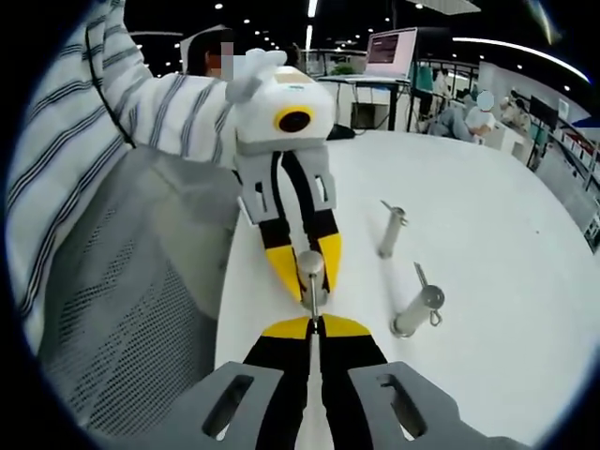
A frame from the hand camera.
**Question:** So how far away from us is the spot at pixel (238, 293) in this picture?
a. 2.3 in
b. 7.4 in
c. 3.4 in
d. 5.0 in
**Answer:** b.

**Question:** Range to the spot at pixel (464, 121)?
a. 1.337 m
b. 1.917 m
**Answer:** a.

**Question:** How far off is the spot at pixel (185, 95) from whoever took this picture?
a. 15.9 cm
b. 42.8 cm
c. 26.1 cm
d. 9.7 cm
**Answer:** a.

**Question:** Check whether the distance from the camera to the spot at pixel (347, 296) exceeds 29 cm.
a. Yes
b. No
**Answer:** b.

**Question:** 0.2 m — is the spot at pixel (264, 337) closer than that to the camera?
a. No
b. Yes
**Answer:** b.

